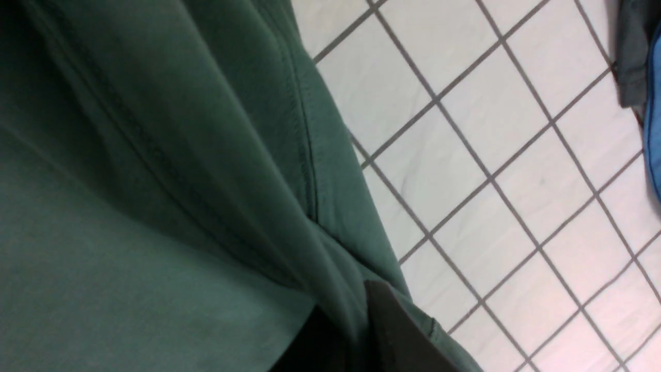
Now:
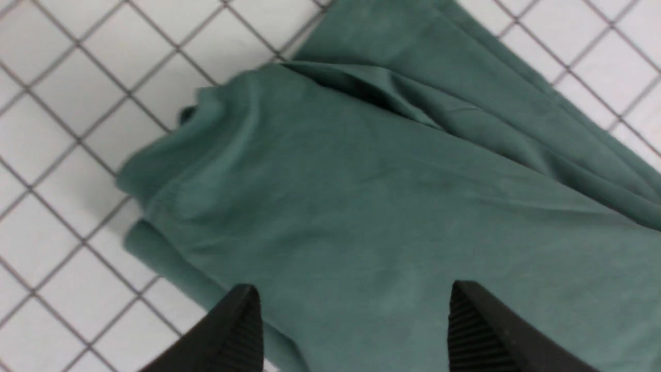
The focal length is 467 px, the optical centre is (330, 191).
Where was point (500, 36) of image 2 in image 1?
out of view
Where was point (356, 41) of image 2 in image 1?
out of view
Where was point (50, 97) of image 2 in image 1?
out of view
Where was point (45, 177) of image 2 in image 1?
out of view
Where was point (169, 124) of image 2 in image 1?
out of view
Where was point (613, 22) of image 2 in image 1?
out of view
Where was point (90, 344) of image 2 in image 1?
out of view
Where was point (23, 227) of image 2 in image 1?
out of view
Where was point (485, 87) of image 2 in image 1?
out of view
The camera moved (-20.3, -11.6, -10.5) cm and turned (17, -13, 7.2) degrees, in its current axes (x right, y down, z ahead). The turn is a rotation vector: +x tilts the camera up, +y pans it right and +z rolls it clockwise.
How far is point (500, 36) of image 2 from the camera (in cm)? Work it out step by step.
In image 1: out of view, so can't triangulate
Estimated depth ≈ 31.1 cm
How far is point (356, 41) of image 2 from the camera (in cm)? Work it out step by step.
In image 1: out of view, so can't triangulate
Estimated depth ≈ 30.1 cm
